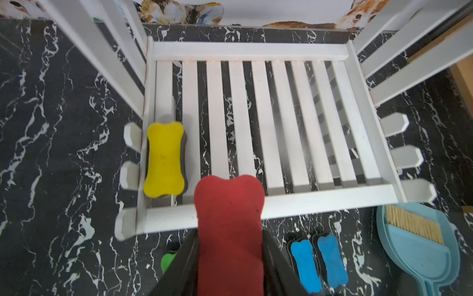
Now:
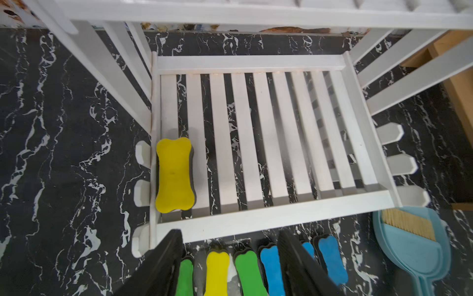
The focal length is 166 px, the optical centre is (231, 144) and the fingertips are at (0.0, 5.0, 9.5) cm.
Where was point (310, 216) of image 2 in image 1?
[306, 207]
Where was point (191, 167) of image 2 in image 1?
[183, 153]
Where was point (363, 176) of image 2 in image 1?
[365, 171]
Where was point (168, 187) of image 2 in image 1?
[157, 171]
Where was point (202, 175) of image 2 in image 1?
[194, 162]
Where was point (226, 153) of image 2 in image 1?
[220, 143]
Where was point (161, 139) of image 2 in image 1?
[153, 123]
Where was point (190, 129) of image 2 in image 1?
[184, 116]
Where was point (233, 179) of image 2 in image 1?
[227, 170]
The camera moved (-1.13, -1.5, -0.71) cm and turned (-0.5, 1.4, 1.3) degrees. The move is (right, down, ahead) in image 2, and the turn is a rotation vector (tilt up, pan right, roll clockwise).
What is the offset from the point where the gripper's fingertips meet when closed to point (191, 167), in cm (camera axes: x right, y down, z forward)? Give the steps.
Match in image 1: (183, 153)
Lens distortion: small
With the camera's turn undone = (183, 153) rotated by (0.5, -1.4, -1.3) degrees = (179, 153)
Shift in y = 153 - 167 = -14 px
Pixels from centre = 153 - 144 = 9 px
Depth = (focal length * move down - pixels from centre * move ahead) / shift = (166 * (-1.5) - 9 * (-0.71)) / (-14) = (-249 - (-6.39)) / (-14) = -242.61 / (-14) = 17.3 cm
Right of the camera = (x - centre x) * depth / focal length = (191 - 231) * 17.3 / 166 = -4.2 cm
Down from the camera = (y - centre y) * depth / focal length = (167 - 144) * 17.3 / 166 = 2.4 cm
Offset = (right, down, depth) - fingertips = (-4.2, 2.4, 17.3) - (0.0, 5.0, 9.5) = (-4.2, -2.6, 7.8) cm
Is that point where the fingertips would close? no
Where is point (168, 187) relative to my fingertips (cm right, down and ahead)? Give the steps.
Match in image 1: (157, 171)
Lens distortion: small
With the camera's turn undone = (157, 171) rotated by (0.5, -1.4, -1.3) degrees = (153, 172)
Shift in x = 153 - 168 = -15 px
Pixels from centre = 153 - 231 = -78 px
Depth = (focal length * move right - pixels from centre * move ahead) / shift = (166 * (-1.13) - (-78) * (-0.71)) / (-15) = (-187.58 - 55.38) / (-15) = -242.96 / (-15) = 16.2 cm
Right of the camera ~ -6.2 cm
Down from the camera ~ 3.9 cm
Offset = (right, down, depth) - fingertips = (-6.2, 3.9, 16.2) - (0.0, 5.0, 9.5) = (-6.2, -1.1, 6.7) cm
Is that point where the fingertips would close? no
